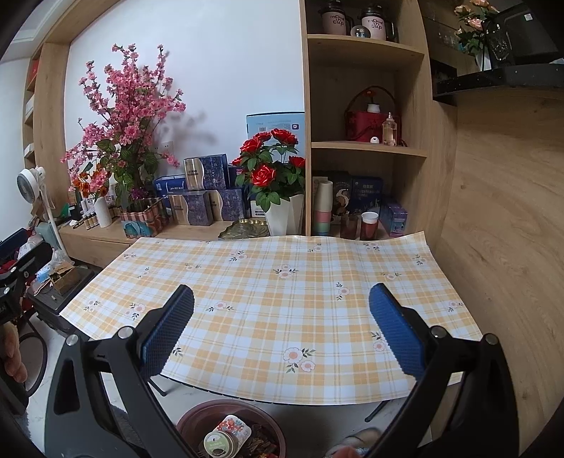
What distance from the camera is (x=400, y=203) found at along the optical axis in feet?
2.828

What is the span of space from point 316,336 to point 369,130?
0.756m

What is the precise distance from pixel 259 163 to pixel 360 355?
61.3 cm

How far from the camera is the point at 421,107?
1.875 ft

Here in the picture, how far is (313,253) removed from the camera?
0.722 metres

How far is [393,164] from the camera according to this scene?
35.83 inches

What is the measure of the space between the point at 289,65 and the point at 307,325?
1.043 meters

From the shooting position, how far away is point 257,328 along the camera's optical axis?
449 mm

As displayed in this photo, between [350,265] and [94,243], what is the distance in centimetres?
141.7

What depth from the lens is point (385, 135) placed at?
67.5 cm

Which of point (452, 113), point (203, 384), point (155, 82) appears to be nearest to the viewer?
point (203, 384)

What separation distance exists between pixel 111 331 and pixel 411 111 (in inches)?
47.56

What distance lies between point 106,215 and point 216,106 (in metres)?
0.970

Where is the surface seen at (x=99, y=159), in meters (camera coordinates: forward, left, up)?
(0.879, 1.046, 0.390)

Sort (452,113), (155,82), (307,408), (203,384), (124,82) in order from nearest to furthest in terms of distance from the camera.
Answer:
(203,384), (452,113), (307,408), (124,82), (155,82)

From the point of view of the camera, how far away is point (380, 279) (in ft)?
1.888

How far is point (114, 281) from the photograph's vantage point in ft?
1.868

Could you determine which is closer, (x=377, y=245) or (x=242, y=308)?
(x=242, y=308)

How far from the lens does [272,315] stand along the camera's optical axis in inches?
19.02

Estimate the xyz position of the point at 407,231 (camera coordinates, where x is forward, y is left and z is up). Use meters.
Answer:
(0.789, -0.512, -0.013)

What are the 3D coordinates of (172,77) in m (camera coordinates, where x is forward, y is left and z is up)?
(0.898, 0.617, 0.847)

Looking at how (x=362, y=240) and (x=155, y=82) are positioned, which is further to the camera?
(x=155, y=82)

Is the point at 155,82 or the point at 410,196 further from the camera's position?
the point at 155,82
